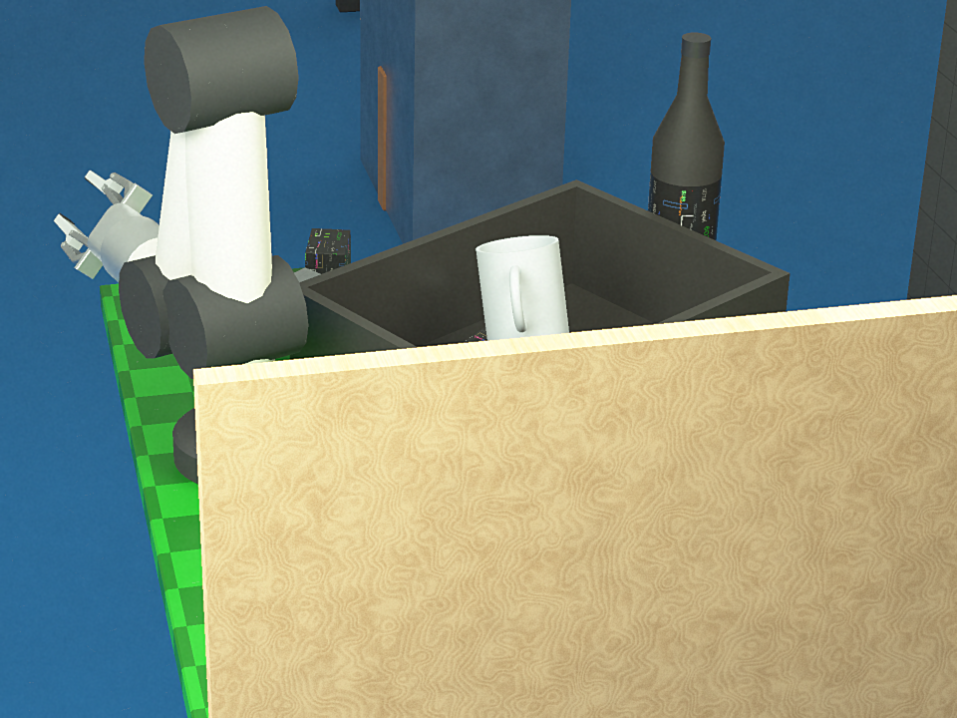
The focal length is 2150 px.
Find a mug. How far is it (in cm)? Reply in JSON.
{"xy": [522, 287], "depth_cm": 206.3}
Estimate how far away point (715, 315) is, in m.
2.087
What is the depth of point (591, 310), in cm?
232.3
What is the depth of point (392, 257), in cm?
216.4
